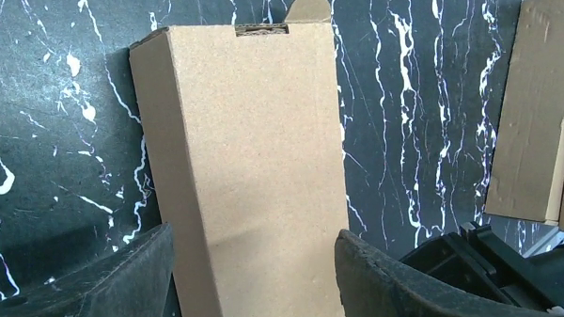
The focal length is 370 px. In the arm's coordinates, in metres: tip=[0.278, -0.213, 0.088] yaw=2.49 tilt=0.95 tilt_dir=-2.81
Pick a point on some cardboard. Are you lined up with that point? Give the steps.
Cardboard: at (239, 101)
Where the gripper would land if lowered vertically: (223, 227)
Gap right in the picture ≈ 0.007 m
Gap up in the picture ≈ 0.055 m
Picture right, in the arm's axes = (cos(yaw), sin(yaw)) = (cos(2.49), sin(2.49)) = (-0.795, 0.606)
Picture up, in the arm's axes = (-sin(yaw), cos(yaw)) = (-0.606, -0.795)
Move = gap right × picture right + gap up × picture up = 0.007 × (-0.795, 0.606) + 0.055 × (-0.606, -0.795) = (-0.039, -0.039) m
Target = tip + move = (0.278, -0.213) + (-0.039, -0.039) = (0.239, -0.252) m
Distance to move = √((-0.039)² + (-0.039)²) = 0.055 m
Lined up (within 0.02 m)? 0.055 ≥ 0.02, so no
